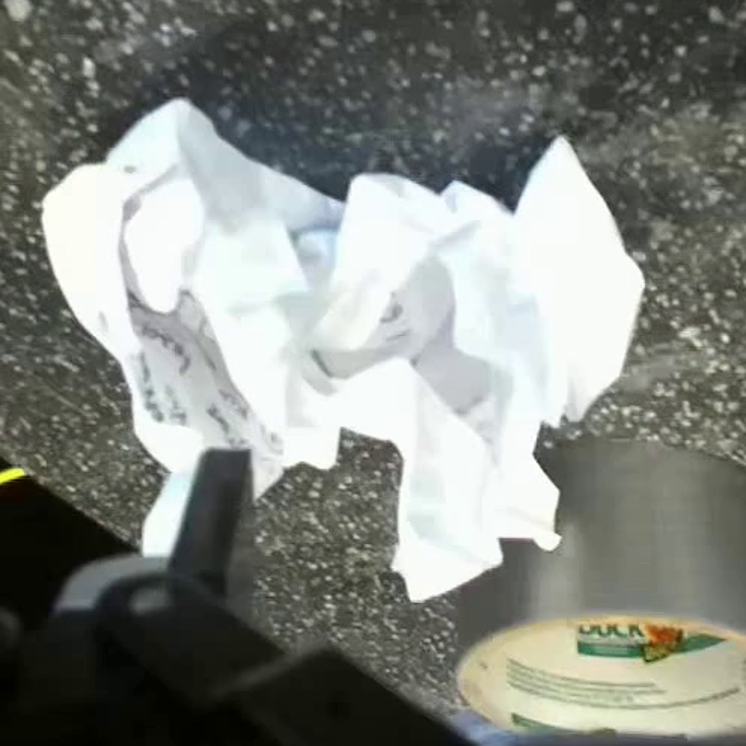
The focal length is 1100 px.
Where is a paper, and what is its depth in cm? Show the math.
Position in the image: (401, 311)
Endpoints: (86, 329), (611, 381)
Apparent size = √((611 - 86)² + (381 - 329)²) = 528 px
Real size ≈ 9.3 cm
Distance from the camera = focal length × real size / apparent size = 1100 × 9.3 / 528 = 19.4 cm
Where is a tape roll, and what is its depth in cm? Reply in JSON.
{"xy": [602, 665], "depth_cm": 31.9}
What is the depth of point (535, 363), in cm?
19.0
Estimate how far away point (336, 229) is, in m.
0.194
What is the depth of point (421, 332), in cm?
19.7
